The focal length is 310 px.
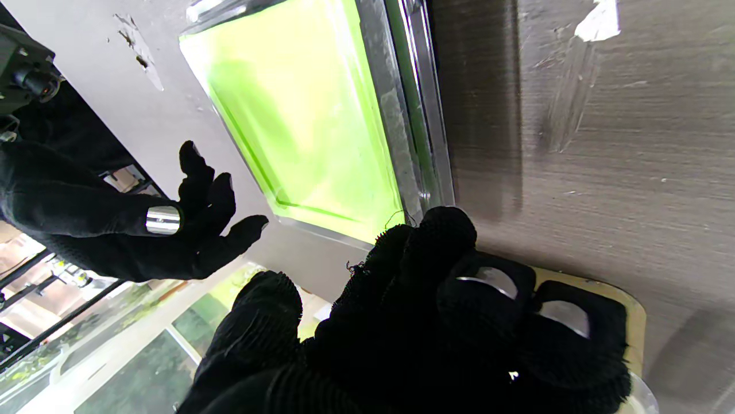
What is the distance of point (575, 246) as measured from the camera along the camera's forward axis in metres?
0.172

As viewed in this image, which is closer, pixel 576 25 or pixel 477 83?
pixel 576 25

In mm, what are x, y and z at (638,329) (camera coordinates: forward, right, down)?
(165, 149, 58)

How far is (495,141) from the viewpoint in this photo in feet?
0.522

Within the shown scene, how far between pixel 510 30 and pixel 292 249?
0.432 meters

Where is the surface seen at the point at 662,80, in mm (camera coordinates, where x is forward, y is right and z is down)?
(105, 103, -47)

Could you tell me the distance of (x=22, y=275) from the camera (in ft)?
4.772

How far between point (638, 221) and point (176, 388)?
25.78 inches

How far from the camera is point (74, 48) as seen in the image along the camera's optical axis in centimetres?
50.0

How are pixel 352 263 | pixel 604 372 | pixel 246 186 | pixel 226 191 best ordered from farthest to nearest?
1. pixel 246 186
2. pixel 352 263
3. pixel 226 191
4. pixel 604 372

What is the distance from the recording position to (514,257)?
207mm

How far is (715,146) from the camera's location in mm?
108

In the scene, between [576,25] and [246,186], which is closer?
[576,25]

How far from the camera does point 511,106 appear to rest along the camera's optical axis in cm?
14.3

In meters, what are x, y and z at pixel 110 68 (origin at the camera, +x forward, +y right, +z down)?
(0.454, -0.364, -0.221)

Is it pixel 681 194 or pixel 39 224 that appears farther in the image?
pixel 39 224

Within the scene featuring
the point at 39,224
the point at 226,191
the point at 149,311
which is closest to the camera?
the point at 39,224

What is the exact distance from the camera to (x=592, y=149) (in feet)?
0.437

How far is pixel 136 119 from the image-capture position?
0.546 meters

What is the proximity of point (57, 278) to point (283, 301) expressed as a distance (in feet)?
8.796

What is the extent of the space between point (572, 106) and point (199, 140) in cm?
43.1

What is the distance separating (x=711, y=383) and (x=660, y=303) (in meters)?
0.067

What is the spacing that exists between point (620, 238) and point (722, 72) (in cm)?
8.0
